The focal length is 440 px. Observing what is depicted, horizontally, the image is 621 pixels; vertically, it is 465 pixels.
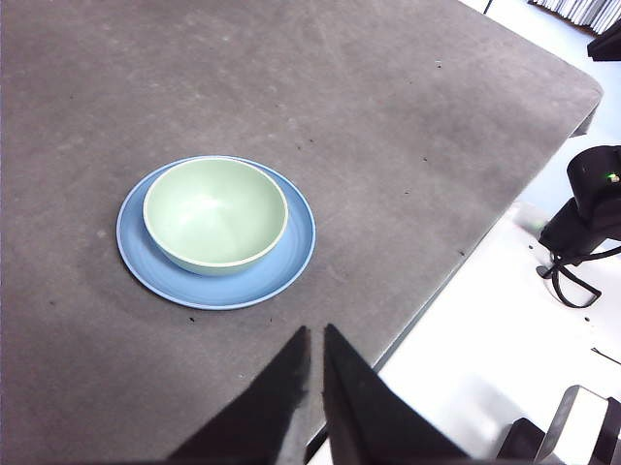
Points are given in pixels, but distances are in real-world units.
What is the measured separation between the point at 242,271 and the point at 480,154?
0.416 metres

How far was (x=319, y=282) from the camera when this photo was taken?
1.550 feet

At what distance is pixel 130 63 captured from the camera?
0.634m

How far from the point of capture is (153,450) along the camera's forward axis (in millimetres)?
347

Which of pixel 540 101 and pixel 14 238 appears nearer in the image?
pixel 14 238

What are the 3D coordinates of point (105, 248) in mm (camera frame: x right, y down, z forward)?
(-215, 16, 447)

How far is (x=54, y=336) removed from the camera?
385 mm

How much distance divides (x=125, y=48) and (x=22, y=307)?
42.6cm

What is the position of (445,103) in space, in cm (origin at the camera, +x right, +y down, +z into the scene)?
(21.1, -21.5, 73.0)

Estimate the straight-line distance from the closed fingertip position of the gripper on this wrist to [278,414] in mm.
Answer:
46

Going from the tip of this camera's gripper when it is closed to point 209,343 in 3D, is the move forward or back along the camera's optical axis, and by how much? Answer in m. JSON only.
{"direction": "forward", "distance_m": 0.285}

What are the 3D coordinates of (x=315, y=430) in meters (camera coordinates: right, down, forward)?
(-0.002, 0.170, 0.380)

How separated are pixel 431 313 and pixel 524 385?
4.48 inches

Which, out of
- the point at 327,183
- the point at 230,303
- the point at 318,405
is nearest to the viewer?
the point at 318,405

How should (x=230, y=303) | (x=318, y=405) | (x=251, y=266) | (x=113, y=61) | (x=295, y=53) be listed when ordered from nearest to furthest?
1. (x=318, y=405)
2. (x=230, y=303)
3. (x=251, y=266)
4. (x=113, y=61)
5. (x=295, y=53)

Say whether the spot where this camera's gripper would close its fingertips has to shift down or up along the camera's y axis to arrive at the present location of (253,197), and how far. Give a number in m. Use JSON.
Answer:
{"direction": "up", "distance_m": 0.070}

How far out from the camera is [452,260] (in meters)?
0.525

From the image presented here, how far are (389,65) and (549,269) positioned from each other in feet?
1.424

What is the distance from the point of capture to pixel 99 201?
48.1 centimetres

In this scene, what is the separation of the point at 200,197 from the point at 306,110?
234 mm

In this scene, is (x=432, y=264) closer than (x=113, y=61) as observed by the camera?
Yes

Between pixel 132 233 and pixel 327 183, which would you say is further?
pixel 327 183

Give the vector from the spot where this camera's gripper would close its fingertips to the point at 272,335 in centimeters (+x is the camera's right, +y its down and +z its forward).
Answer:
(-4.5, 7.0, 30.1)

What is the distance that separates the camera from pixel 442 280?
504 mm

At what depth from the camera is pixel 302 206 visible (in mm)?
513

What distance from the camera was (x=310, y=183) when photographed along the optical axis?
55.7 cm

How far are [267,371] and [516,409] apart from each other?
42.2 cm
